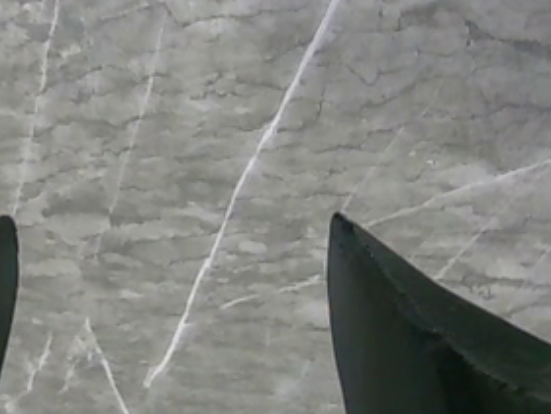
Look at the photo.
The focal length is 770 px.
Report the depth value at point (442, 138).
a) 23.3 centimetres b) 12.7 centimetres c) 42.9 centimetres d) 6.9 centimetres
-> a) 23.3 centimetres
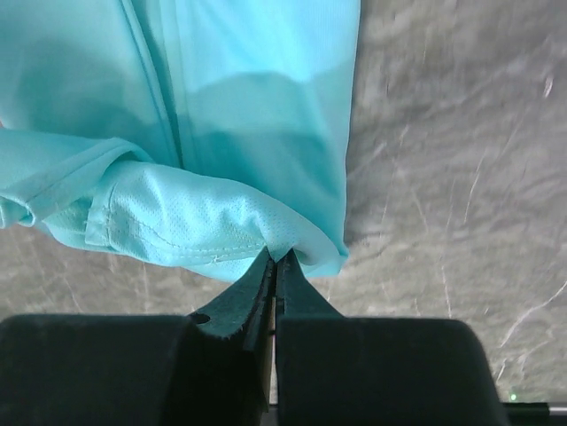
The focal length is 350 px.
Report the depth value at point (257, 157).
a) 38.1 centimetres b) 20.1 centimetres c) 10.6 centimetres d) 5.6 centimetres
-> b) 20.1 centimetres
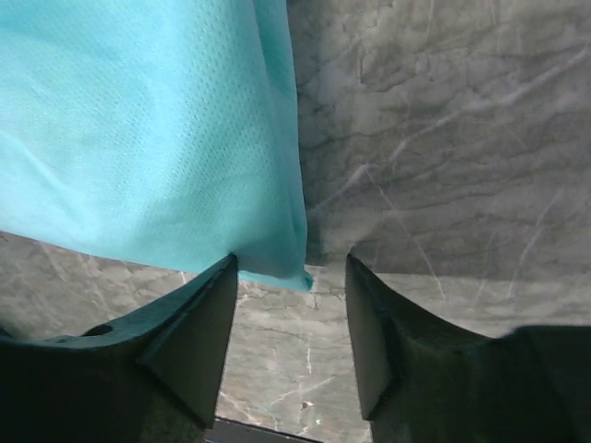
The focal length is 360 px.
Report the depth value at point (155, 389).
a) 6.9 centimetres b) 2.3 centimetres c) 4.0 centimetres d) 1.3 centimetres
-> a) 6.9 centimetres
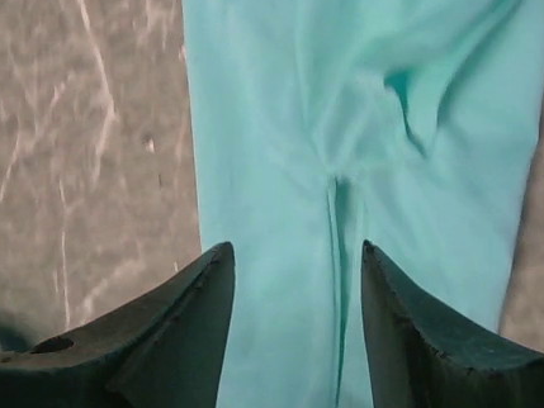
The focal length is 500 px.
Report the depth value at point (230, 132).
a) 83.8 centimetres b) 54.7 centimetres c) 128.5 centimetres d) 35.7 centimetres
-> d) 35.7 centimetres
